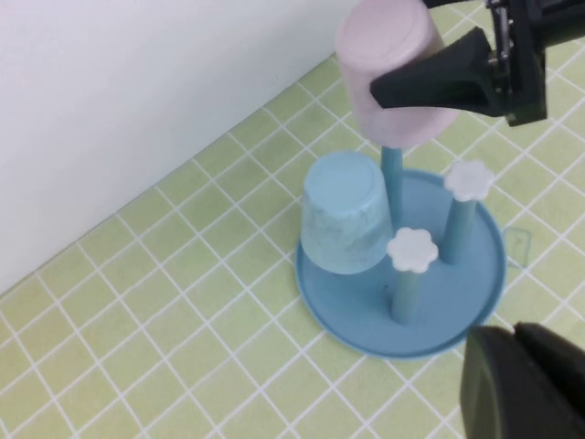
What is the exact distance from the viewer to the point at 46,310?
1.977 ft

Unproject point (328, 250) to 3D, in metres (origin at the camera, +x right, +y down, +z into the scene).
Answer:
(0.029, 0.021, 0.455)

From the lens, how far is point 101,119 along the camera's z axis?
0.543m

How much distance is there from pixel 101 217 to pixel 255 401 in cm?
27.3

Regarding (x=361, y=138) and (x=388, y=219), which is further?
(x=361, y=138)

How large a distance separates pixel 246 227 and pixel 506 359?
52.4cm

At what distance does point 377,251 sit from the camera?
46.9cm

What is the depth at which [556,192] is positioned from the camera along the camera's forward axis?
0.565 m

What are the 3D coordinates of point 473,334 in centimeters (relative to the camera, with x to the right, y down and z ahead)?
(3.6, 2.2, 11.1)

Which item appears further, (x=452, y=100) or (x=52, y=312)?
(x=52, y=312)

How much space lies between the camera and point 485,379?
0.326 feet

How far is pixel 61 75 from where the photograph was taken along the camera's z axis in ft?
1.596

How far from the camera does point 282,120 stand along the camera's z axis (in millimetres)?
680

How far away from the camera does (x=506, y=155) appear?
59.8 cm

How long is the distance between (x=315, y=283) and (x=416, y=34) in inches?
11.75

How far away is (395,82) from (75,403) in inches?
17.09

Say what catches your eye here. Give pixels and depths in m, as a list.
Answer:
- stand (362,318): 0.533 m
- cup (387,49): 0.319 m

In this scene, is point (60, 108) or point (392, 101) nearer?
point (392, 101)
